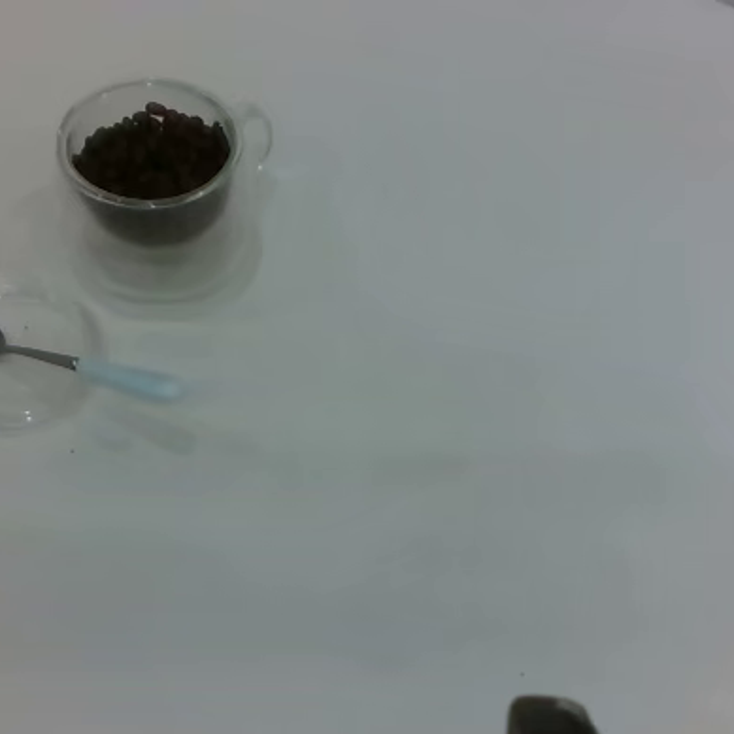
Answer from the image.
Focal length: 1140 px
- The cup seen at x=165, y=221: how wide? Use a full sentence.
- A grasp on the cup seen at x=165, y=221 requires a jaw opening of about 87 mm.
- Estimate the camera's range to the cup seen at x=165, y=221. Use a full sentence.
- The cup seen at x=165, y=221 has a depth from the camera of 541 mm.
